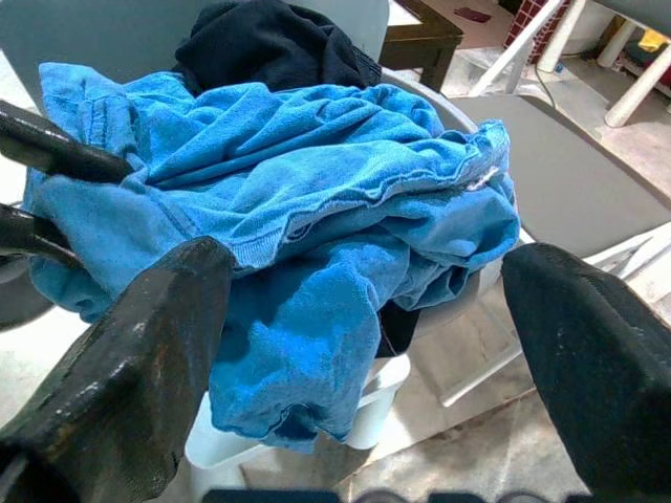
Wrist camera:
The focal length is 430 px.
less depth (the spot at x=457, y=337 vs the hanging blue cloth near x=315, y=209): The hanging blue cloth near x=315, y=209.
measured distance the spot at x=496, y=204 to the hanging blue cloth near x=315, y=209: 9.7 cm.
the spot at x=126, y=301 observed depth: 6.9 cm.
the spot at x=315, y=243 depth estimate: 17.4 cm.
